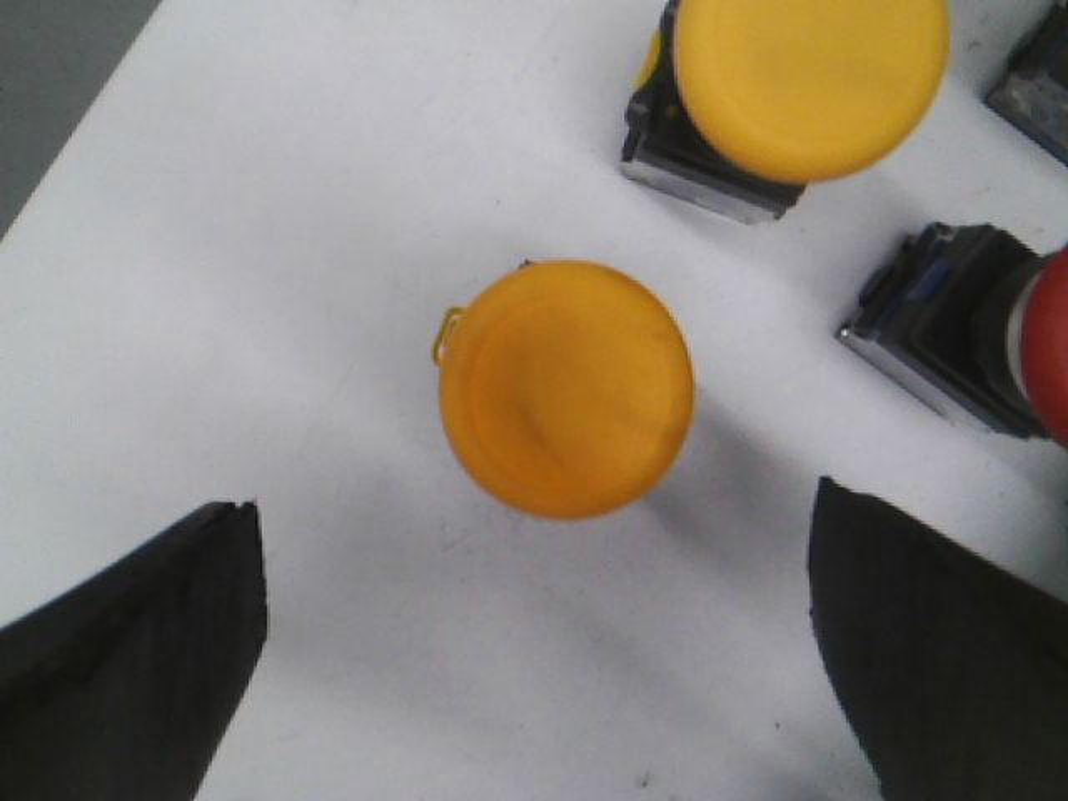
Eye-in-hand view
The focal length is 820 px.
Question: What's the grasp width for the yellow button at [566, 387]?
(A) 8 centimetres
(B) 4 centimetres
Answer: (B)

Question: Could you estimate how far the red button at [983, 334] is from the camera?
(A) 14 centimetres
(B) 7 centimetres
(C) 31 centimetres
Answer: (A)

